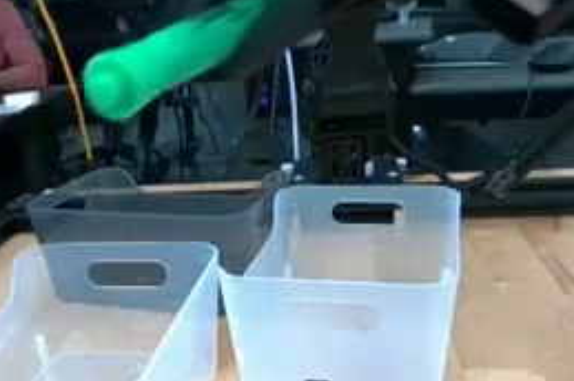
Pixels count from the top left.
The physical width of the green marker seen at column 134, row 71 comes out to 1.7 centimetres.
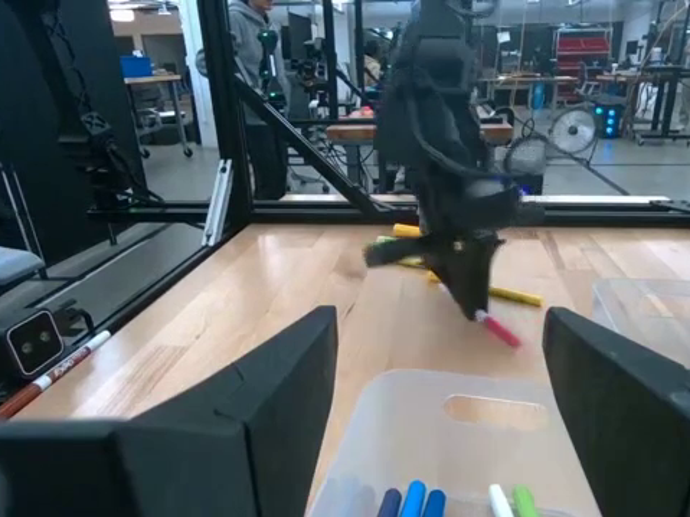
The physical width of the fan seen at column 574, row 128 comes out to 35.5 centimetres.
